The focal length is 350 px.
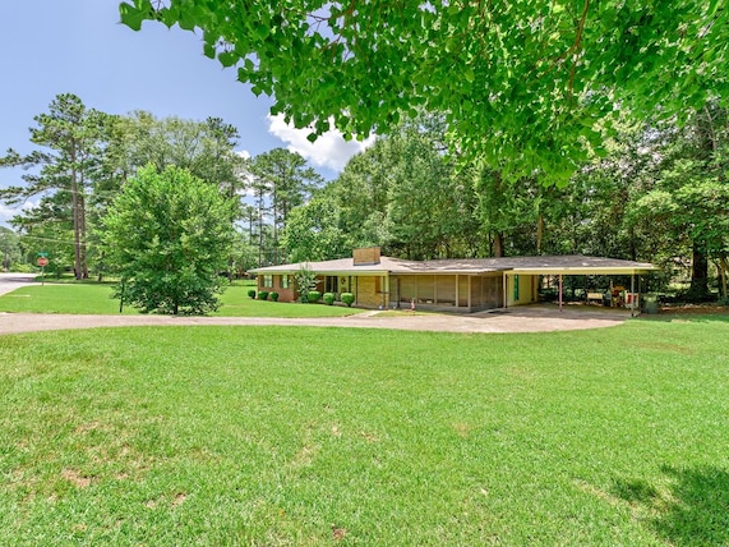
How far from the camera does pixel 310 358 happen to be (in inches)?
290

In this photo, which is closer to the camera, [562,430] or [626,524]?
[626,524]

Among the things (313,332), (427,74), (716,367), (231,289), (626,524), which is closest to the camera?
(626,524)

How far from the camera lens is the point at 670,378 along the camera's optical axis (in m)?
6.31

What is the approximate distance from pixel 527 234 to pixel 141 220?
2410 centimetres

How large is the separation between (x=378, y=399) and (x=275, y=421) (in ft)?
5.04

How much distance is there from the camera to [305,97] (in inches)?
109

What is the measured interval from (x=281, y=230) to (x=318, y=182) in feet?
29.6

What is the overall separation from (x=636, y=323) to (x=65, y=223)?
2103 inches

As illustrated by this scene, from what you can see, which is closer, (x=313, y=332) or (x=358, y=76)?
(x=358, y=76)

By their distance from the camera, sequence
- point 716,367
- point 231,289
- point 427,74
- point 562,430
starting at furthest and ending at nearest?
point 231,289 → point 716,367 → point 562,430 → point 427,74

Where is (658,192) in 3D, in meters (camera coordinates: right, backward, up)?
(14.33, -17.20, 3.95)

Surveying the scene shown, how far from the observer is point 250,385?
5.53 meters

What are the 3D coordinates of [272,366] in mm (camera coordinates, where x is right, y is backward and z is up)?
(-1741, -6669, -1757)

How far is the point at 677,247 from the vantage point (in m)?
22.0

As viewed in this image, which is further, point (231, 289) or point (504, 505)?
point (231, 289)

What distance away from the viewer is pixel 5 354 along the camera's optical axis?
604 cm

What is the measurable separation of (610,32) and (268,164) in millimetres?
47014

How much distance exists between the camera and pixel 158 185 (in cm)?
1497

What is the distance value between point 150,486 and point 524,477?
10.7 ft

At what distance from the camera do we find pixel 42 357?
6.01m

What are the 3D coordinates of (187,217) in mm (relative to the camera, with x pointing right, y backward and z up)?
(-7801, -15465, 2438)

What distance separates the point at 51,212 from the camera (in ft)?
128
